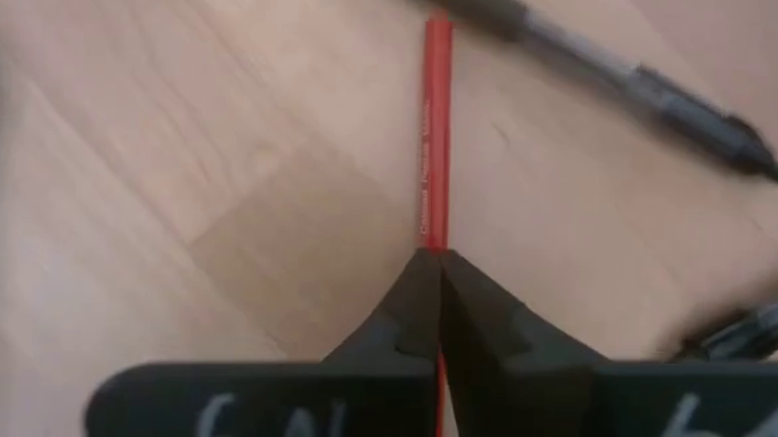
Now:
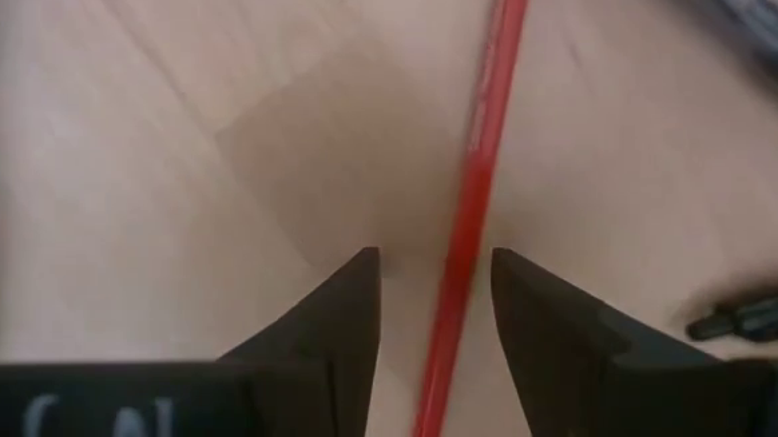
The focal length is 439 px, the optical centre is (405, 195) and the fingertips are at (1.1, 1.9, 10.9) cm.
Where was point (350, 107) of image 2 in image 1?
[309, 205]
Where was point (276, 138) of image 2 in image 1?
[244, 241]
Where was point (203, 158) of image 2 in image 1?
[178, 267]
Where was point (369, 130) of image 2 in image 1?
[327, 223]
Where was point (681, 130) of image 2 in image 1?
[608, 186]
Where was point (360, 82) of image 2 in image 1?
[315, 181]
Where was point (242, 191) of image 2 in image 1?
[216, 293]
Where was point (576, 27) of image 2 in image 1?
[498, 115]
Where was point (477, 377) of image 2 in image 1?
out of view
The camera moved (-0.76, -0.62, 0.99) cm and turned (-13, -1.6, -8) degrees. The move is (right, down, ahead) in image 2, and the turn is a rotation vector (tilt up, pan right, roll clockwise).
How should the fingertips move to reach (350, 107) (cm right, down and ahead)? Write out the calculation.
Match in image 1: (309, 205)
Lens distortion: small
Corrected for the turn = (309, 205) rotated by (13, 1.6, 8) degrees = (326, 92)
Shift in x = 326 - 350 = -24 px
Pixels from centre = 326 - 405 = -79 px
Depth = (focal length * move right - pixels from centre * move ahead) / shift = (439 * (-0.76) - (-79) * 0.99) / (-24) = (-333.64 - (-78.21)) / (-24) = -255.43 / (-24) = 10.6 cm
Right of the camera = (x - centre x) * depth / focal length = (350 - 405) * 10.6 / 439 = -1.3 cm
Down from the camera = (y - centre y) * depth / focal length = (107 - 195) * 10.6 / 439 = -2.1 cm
From the fingertips = (right, down, depth) - fingertips = (-1.3, -2.1, 10.6) - (1.1, 1.9, 10.9) = (-2.4, -4.0, -0.3) cm
Between the fingers? no
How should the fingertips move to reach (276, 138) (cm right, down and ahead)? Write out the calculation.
Match in image 1: (244, 241)
Lens distortion: small
Corrected for the turn = (244, 241) rotated by (13, 1.6, 8) degrees = (259, 119)
Shift in y = 119 - 138 = -19 px
Pixels from centre = 119 - 195 = -76 px
Depth = (focal length * move down - pixels from centre * move ahead) / shift = (439 * (-0.62) - (-76) * 0.99) / (-19) = (-272.18 - (-75.24)) / (-19) = -196.94 / (-19) = 10.4 cm
Right of the camera = (x - centre x) * depth / focal length = (276 - 405) * 10.4 / 439 = -3.1 cm
Down from the camera = (y - centre y) * depth / focal length = (138 - 195) * 10.4 / 439 = -1.4 cm
From the fingertips = (right, down, depth) - fingertips = (-3.1, -1.4, 10.4) - (1.1, 1.9, 10.9) = (-4.2, -3.3, -0.5) cm
Between the fingers? no
